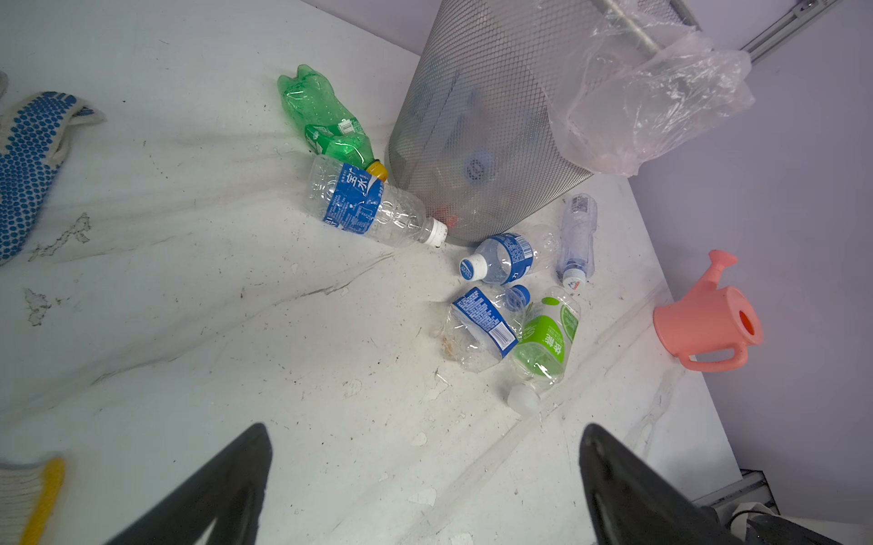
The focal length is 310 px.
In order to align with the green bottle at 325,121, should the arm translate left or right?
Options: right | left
left

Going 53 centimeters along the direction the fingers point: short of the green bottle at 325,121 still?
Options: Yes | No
No

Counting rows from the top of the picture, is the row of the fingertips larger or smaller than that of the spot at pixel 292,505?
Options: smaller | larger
smaller

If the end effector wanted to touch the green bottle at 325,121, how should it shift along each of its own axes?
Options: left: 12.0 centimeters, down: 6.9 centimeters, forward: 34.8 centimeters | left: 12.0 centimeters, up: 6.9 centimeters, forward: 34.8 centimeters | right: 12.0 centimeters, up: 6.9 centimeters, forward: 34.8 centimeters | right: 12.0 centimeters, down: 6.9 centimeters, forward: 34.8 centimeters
left: 12.0 centimeters, up: 6.9 centimeters, forward: 34.8 centimeters

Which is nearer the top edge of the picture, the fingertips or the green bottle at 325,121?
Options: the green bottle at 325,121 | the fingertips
the green bottle at 325,121

